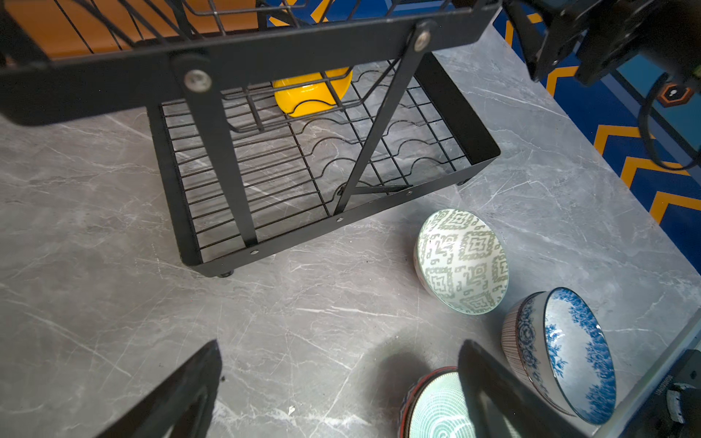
<question>How far from the camera would you say the blue floral bowl at pixel (563, 344) is? Report lengths in inches.</question>
<answer>11.8 inches</answer>
<question>From fingertips to the grey-green geometric bowl at pixel (461, 266), what's the distance? Report lengths in inches.</question>
<answer>11.7 inches</answer>
<question>right of the claw: the blue floral bowl at pixel (563, 344)? Return a boolean.</question>
<answer>true</answer>
